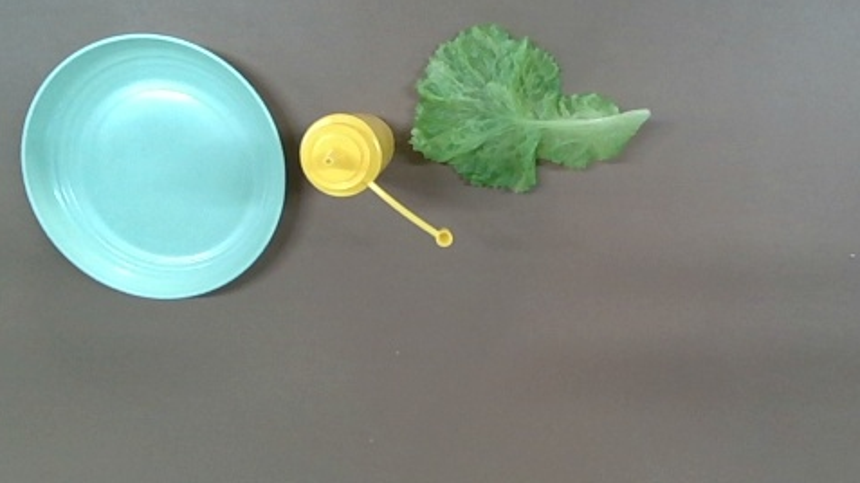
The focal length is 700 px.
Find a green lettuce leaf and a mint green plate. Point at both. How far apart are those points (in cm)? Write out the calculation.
Green lettuce leaf: at (496, 112), depth ≈ 52.2 cm
Mint green plate: at (152, 148), depth ≈ 53.8 cm
Offset in the image plane ≈ 26.7 cm
Depth offset = 53.8 - 52.2 = 1.6 cm
Distance = √(offset in the image plane² + depth offset²) = √(26.7² + 1.6²) = 26.7 cm
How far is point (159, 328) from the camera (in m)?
0.575
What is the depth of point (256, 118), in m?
0.522
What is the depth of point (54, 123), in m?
0.521
